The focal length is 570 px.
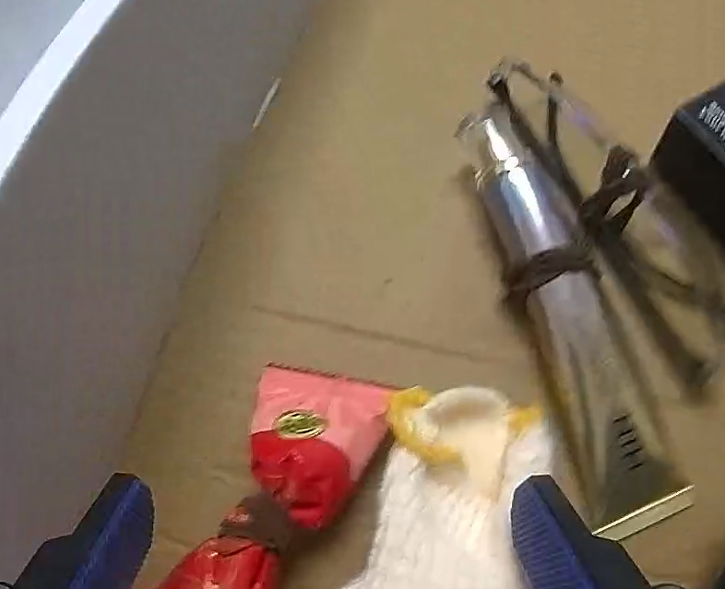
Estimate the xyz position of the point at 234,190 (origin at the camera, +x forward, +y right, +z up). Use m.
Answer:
(0.205, -0.047, 0.039)

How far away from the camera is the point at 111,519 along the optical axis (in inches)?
3.28

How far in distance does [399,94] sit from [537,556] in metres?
0.174

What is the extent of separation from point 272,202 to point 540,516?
143mm

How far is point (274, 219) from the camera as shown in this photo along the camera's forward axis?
19.6 cm

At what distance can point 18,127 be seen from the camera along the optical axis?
0.369ft

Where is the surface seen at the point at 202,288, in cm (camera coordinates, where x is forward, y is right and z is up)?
(18.9, -5.4, 0.2)

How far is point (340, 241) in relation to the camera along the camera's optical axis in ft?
0.617

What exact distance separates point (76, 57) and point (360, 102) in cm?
11.8

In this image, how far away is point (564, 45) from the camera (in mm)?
214

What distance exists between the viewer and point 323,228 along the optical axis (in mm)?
192

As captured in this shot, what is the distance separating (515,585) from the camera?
0.101 meters

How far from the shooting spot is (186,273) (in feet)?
0.623

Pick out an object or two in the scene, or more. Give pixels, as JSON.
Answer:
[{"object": "white-walled cardboard box", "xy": [120, 138]}]
